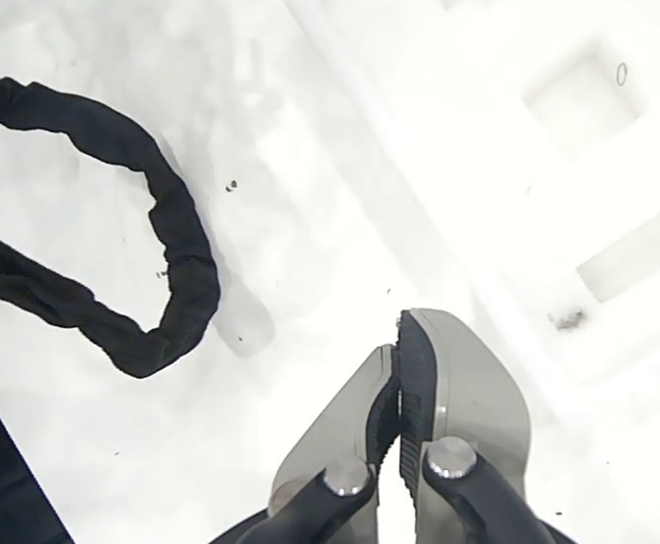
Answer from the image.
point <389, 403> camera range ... 0.11 m
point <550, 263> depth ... 0.24 m
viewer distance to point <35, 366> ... 0.41 m
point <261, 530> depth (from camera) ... 0.07 m
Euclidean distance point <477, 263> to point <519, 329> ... 0.04 m
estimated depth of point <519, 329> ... 0.24 m
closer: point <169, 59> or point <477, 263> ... point <477, 263>
